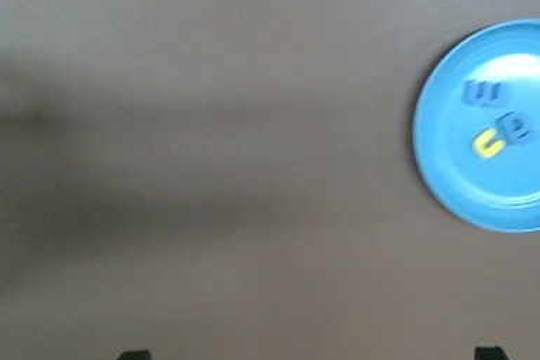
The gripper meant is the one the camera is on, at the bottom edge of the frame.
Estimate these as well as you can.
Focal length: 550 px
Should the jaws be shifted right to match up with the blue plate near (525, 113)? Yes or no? yes
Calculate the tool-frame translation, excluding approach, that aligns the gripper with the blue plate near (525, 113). right 7.0 in and up 2.4 in
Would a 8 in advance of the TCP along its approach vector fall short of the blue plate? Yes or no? yes
